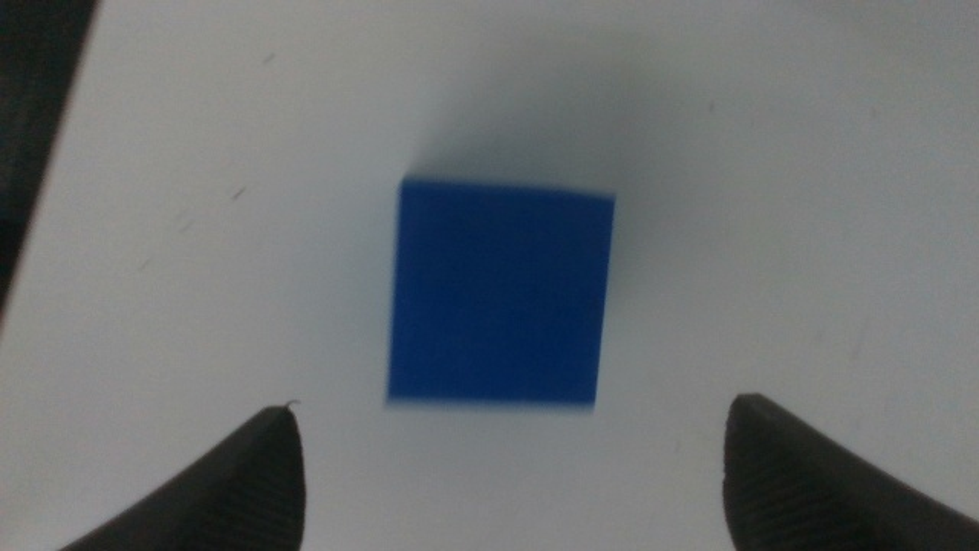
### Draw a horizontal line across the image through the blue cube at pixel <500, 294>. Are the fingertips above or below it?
The fingertips appear below the blue cube at pixel <500, 294> in the image.

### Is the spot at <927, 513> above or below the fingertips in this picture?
The spot at <927, 513> appears below the fingertips in the picture.

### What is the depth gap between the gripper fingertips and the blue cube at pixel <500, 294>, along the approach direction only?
The blue cube at pixel <500, 294> is 4.6 cm ahead.

